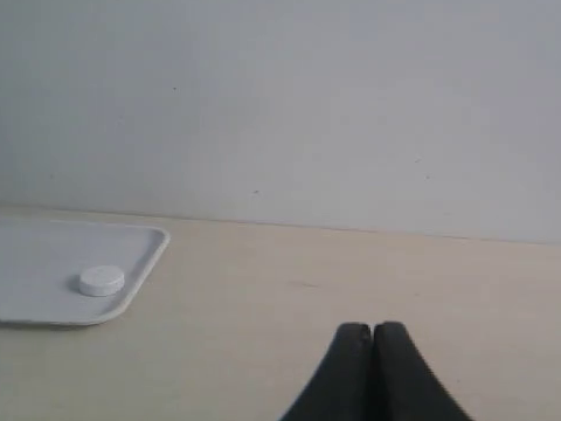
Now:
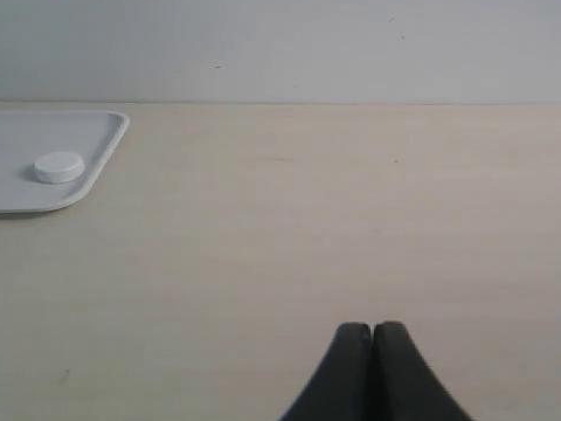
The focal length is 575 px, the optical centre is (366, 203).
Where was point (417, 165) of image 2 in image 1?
[436, 301]
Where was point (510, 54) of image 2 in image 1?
[527, 199]
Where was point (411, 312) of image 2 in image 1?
out of view
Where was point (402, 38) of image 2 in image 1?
[427, 177]
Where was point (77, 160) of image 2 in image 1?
[119, 275]
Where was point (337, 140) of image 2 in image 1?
[360, 270]
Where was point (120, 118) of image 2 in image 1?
[162, 234]
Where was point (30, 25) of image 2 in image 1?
[93, 145]
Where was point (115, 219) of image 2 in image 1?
[148, 337]
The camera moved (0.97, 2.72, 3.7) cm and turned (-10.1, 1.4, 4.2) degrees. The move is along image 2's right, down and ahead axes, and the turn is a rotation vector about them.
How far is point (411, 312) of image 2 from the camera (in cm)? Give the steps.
Same point in image 1: out of view, so can't triangulate
Depth by eye ≈ 38.9 cm
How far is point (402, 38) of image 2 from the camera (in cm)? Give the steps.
Same point in image 1: (427, 177)
Lens distortion: small
Without the rotation = (427, 177) rotated by (10.1, -1.4, -4.2) degrees = (408, 70)
Shift in y = 70 - 38 = 32 px
Pixels from centre = 70 - 203 = -133 px
Depth = (focal length · move down - pixels from centre · move ahead) / shift = (575 · 2.72 - (-133) · 3.7) / 32 = (1564 - (-492.1)) / 32 = 2056.1 / 32 = 64.3 cm
